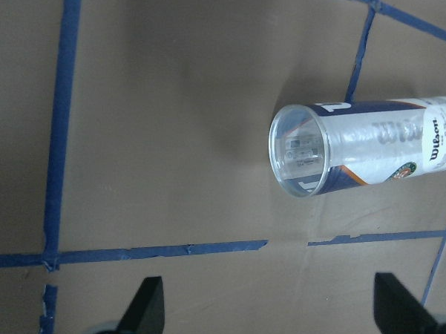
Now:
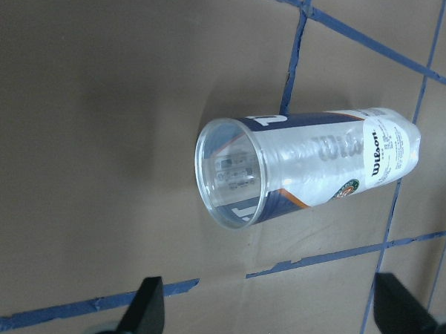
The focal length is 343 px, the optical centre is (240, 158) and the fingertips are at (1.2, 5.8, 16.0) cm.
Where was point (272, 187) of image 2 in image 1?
[334, 164]
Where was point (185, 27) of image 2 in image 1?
[265, 27]
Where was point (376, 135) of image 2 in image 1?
[437, 122]
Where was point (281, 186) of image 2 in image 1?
[342, 163]
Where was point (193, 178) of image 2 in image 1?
[266, 154]
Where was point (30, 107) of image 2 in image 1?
[149, 94]
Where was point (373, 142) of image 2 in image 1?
[433, 129]
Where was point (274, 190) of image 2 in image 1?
[335, 166]
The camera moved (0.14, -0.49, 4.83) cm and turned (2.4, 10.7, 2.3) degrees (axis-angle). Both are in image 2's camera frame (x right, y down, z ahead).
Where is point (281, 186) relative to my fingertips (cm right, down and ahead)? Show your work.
Same point in image 1: (342, 163)
Lens distortion: small
Without the rotation = (342, 163) rotated by (-2.4, -10.7, -2.3) degrees = (276, 174)
Shift in y = 174 - 186 = -12 px
Pixels from centre = 174 - 158 = 16 px
Depth = (focal length · move down - pixels from centre · move ahead) / shift = (343 · (-0.49) - 16 · 4.83) / (-12) = (-168.07 - 77.28) / (-12) = -245.35 / (-12) = 20.4 cm
Right of the camera = (x - centre x) · depth / focal length = (281 - 240) · 20.4 / 343 = 2.4 cm
Down from the camera = (y - centre y) · depth / focal length = (186 - 158) · 20.4 / 343 = 1.7 cm
From the fingertips = (right, down, depth) - fingertips = (2.4, 1.7, 20.4) - (1.2, 5.8, 16.0) = (1.2, -4.1, 4.4) cm
Between the fingers? no
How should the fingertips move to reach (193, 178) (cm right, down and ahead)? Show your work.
Same point in image 1: (266, 154)
Lens distortion: small
Without the rotation = (266, 154) rotated by (-2.4, -10.7, -2.3) degrees = (202, 169)
Shift in x = 202 - 193 = 9 px, too small to triangulate
Depth by eye ≈ 25.9 cm
Right of the camera = (x - centre x) · depth / focal length = (193 - 240) · 25.9 / 343 = -3.5 cm
Down from the camera = (y - centre y) · depth / focal length = (178 - 158) · 25.9 / 343 = 1.5 cm
From the fingertips = (right, down, depth) - fingertips = (-3.5, 1.5, 25.9) - (1.2, 5.8, 16.0) = (-4.7, -4.3, 9.9) cm
Between the fingers? no
